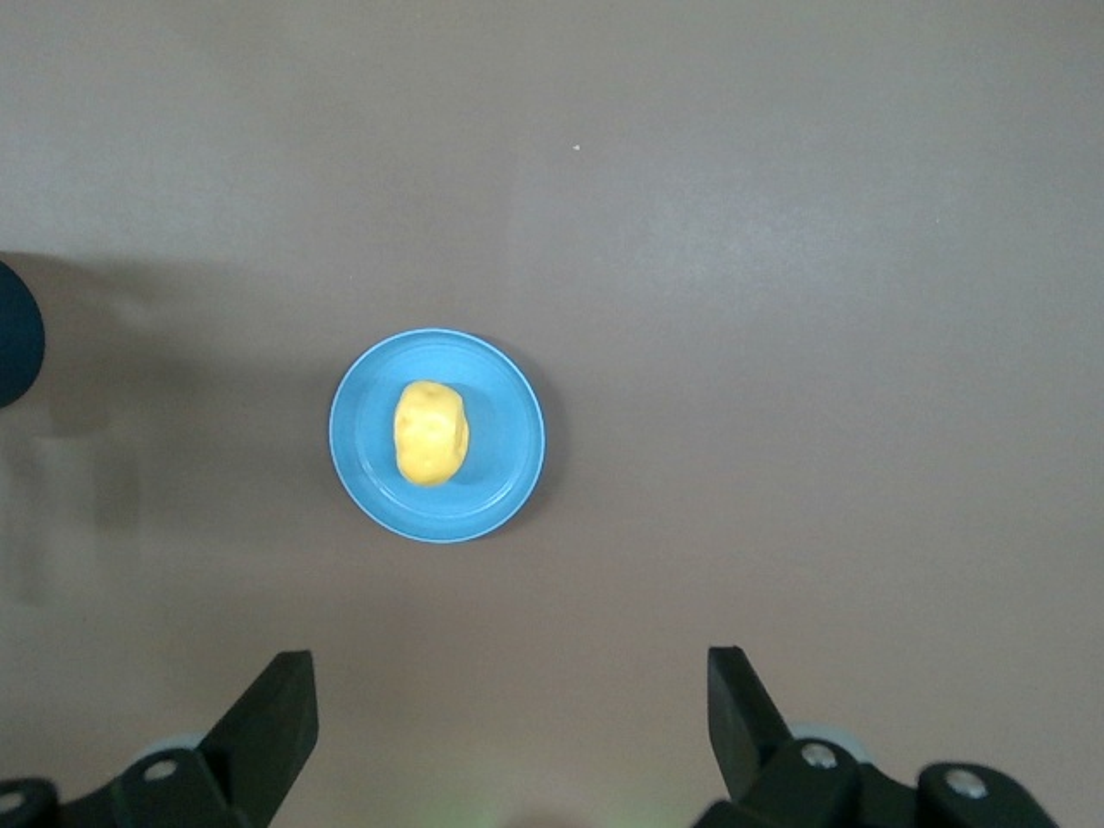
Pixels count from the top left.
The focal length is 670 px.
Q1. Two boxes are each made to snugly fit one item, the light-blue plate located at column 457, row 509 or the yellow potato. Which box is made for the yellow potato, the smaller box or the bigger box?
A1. the smaller box

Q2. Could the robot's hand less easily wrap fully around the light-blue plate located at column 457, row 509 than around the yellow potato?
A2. yes

